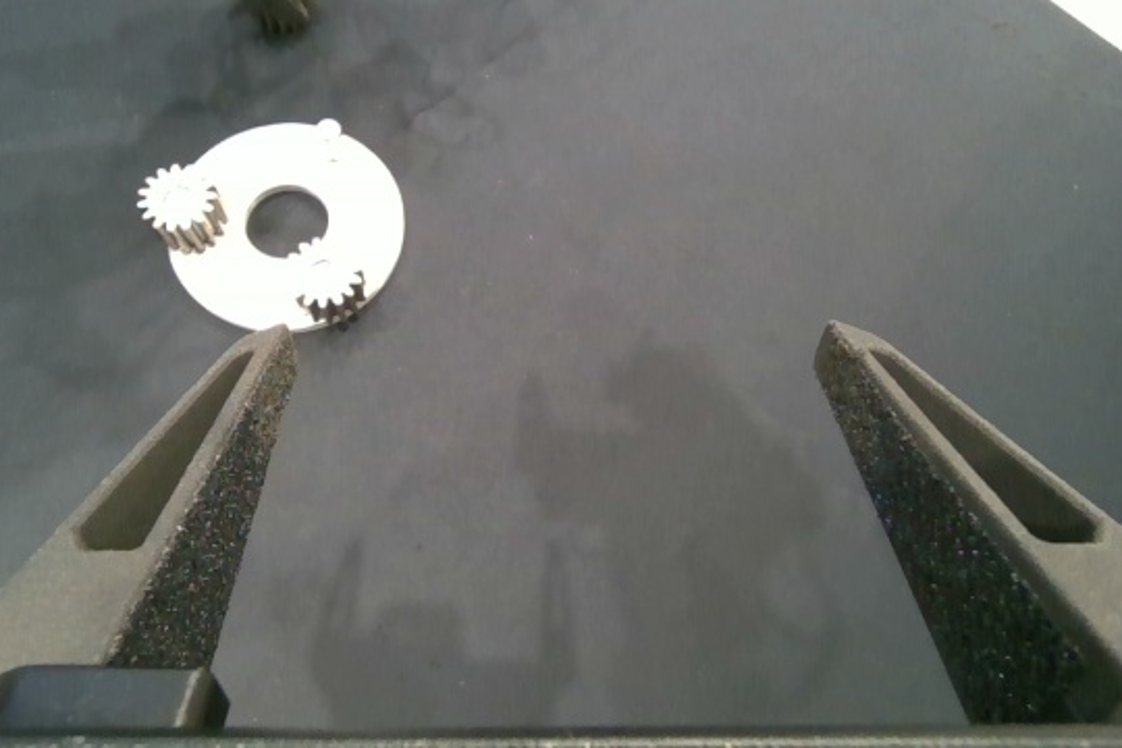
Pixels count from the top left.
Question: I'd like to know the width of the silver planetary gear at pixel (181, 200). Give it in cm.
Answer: 4.8 cm

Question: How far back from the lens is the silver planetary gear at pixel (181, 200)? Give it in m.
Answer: 0.382 m

